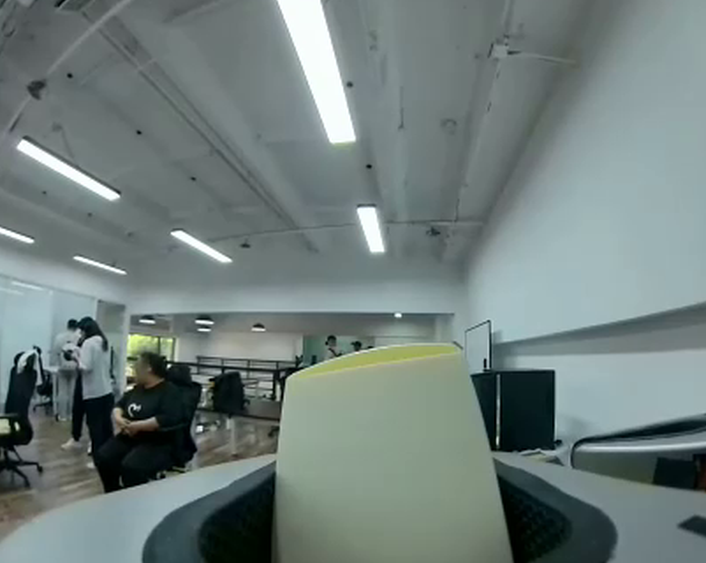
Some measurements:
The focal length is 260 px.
Q1. How far is the point at column 168, row 159 from where the picture was taken?
A1. 3.06 m from the camera.

Q2. Distance from camera to the point at column 331, row 301: does it exceed 8 m? True or false?
A2. False

Q3. Seen from the camera, which is farther off, the point at column 287, row 196 or the point at column 273, row 115?
A3. The point at column 287, row 196 is further.

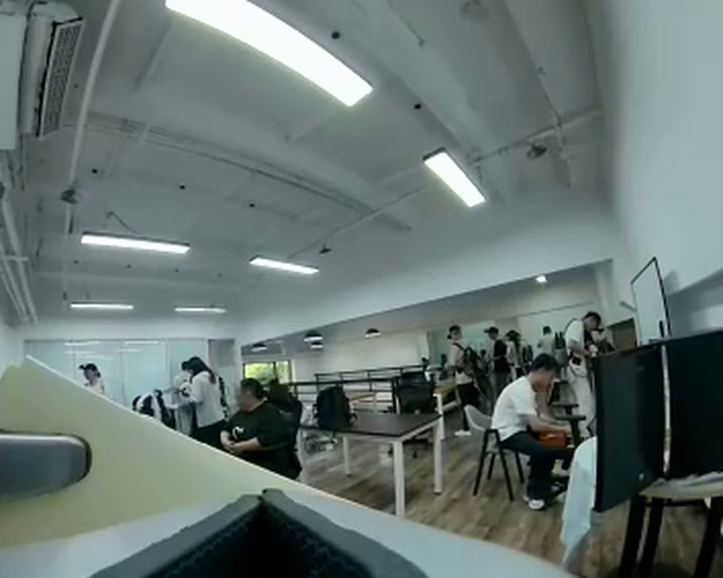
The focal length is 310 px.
Q4. How far is the point at column 199, row 297 from where the picture was taken?
A4. 5.23 m from the camera.

Q5. Distance from camera to the point at column 105, row 340: does it exceed 2 m? True or false?
A5. True

Q6. Seen from the camera, which is farther off, the point at column 315, row 470 or the point at column 470, row 101?
A6. The point at column 315, row 470 is further.

